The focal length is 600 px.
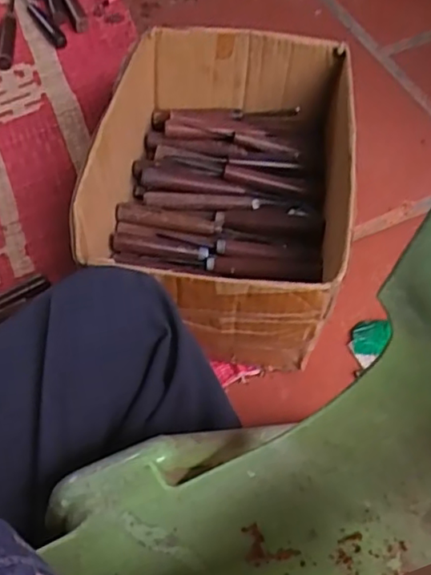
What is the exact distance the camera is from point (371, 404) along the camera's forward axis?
12.35 inches

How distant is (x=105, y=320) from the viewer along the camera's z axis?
0.393 meters

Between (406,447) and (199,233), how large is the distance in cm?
38.5

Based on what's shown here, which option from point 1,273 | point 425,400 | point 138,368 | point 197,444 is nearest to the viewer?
point 425,400

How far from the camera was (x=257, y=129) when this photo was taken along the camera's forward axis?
729 mm

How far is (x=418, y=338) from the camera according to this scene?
10.93 inches

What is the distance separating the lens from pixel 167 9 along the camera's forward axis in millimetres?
952

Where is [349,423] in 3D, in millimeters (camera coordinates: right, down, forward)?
(73, 74, 322)

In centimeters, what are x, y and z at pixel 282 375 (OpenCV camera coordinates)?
(7.1, 9.4, 63.1)

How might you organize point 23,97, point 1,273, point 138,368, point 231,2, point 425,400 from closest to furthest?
point 425,400, point 138,368, point 1,273, point 23,97, point 231,2

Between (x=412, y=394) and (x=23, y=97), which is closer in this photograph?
(x=412, y=394)

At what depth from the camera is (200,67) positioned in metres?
0.705

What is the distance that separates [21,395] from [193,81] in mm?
472

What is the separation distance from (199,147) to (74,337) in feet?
1.260

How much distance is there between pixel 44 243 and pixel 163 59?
0.243 metres

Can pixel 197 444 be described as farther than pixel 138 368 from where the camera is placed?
No

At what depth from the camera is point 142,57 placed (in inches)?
26.48

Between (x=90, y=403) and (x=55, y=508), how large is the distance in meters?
0.086

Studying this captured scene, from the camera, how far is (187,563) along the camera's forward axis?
0.955ft

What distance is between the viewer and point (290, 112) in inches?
28.88

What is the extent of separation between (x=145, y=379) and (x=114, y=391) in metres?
0.022

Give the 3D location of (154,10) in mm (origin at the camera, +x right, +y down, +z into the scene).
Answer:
(-91, -397, 930)

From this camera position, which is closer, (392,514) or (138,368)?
(392,514)
